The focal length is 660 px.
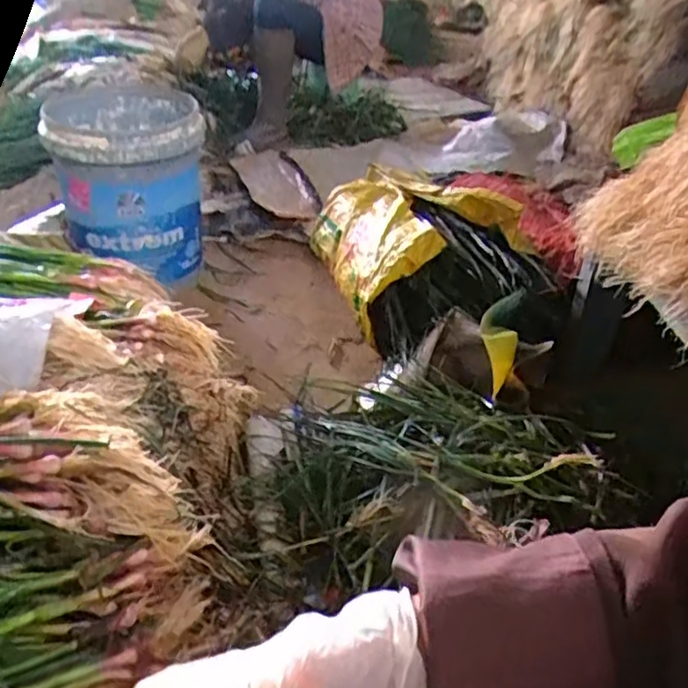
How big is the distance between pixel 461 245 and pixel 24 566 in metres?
1.001

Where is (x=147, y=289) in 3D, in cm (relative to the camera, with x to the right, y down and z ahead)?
(-30.1, -8.4, 101.7)

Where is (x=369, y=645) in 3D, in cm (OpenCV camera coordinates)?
(1.1, 13.7, 30.3)

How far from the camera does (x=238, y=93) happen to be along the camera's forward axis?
7.692 feet

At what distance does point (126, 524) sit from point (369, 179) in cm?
120.3

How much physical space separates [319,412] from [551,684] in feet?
2.908

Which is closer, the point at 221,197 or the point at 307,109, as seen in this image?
the point at 221,197

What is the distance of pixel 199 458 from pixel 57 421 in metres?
0.263

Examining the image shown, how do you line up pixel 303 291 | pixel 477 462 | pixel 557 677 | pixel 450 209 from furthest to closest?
pixel 303 291 > pixel 450 209 > pixel 477 462 > pixel 557 677

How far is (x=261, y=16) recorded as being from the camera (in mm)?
2096

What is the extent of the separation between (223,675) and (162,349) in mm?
494

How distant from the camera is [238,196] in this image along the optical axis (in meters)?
1.935

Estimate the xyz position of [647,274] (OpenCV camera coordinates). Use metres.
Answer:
(0.398, -0.092, 0.872)

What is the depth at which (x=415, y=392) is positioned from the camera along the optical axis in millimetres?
1035

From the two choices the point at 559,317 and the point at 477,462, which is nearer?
the point at 477,462

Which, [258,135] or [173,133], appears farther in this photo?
[258,135]

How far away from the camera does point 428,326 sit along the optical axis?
1170mm

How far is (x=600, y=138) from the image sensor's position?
1.559 meters

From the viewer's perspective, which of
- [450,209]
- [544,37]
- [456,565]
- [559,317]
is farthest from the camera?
[544,37]

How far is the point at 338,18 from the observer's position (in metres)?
2.514

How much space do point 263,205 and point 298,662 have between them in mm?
1632

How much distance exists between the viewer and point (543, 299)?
115.6cm

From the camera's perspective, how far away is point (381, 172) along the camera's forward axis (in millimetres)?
1544
